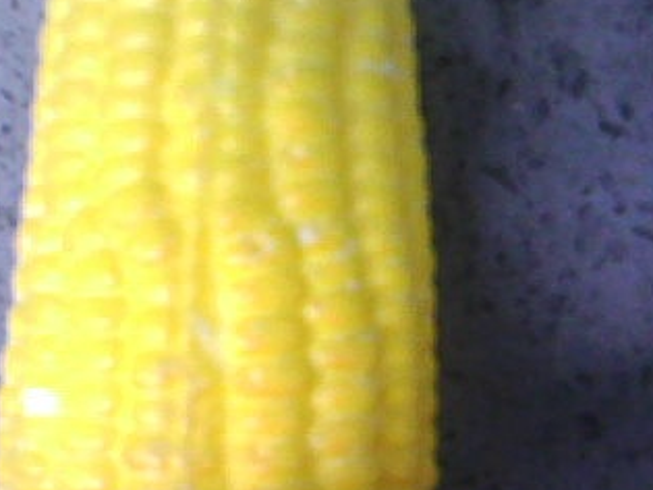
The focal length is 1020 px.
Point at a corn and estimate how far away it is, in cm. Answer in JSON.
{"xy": [214, 412], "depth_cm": 8.9}
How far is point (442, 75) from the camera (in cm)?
13.5
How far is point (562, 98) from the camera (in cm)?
13.1
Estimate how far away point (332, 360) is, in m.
0.092
